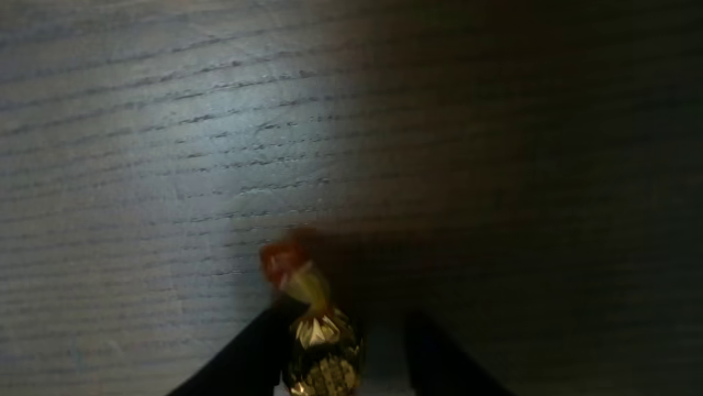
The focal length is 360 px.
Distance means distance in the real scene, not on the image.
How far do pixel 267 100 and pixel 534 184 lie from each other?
64mm

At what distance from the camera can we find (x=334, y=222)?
8.6 cm

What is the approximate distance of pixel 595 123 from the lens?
0.079 metres

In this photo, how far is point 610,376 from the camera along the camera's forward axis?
0.322 feet

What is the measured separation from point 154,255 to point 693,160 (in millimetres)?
129

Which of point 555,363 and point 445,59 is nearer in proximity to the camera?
point 445,59

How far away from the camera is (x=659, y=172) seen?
3.23 inches

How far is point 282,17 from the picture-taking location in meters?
0.074

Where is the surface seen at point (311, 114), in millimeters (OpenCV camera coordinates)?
(-8, -19, 79)

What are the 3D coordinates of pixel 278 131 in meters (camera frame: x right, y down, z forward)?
(-0.016, -0.016, 0.080)

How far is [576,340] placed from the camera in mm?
95

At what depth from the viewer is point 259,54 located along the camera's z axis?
76 mm

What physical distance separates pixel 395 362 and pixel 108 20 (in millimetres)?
90

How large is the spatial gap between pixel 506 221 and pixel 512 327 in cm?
3.0

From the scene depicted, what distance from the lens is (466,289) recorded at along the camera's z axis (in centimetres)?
9.1

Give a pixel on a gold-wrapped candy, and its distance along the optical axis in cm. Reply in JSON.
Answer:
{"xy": [321, 352], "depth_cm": 7.0}
